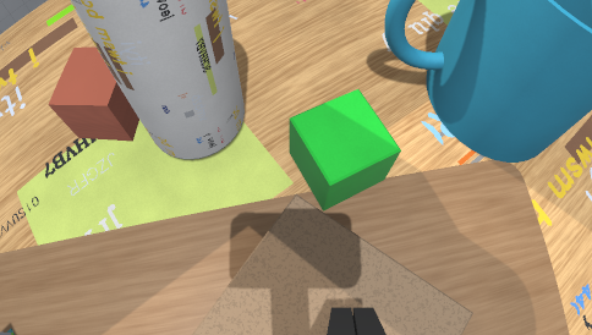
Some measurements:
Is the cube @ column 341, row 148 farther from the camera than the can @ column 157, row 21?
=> Yep.
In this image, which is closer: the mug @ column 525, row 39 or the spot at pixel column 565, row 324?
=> The mug @ column 525, row 39.
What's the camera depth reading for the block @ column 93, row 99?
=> 6.9 in.
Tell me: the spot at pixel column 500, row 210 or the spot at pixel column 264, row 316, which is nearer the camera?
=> The spot at pixel column 264, row 316.
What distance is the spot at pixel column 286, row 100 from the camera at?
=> 8.6 in.
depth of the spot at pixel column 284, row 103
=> 8.5 in.
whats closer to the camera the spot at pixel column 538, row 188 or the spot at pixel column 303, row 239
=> The spot at pixel column 303, row 239.
